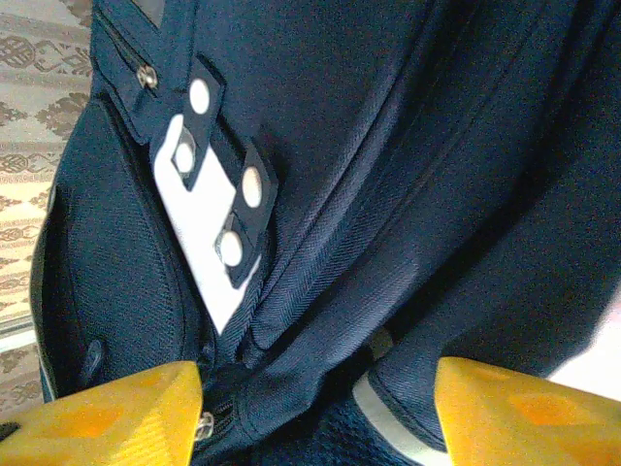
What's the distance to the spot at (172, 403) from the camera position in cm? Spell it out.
Eight centimetres
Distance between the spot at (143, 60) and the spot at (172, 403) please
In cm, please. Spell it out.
Twenty centimetres
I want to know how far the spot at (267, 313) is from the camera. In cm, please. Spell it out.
Fourteen centimetres
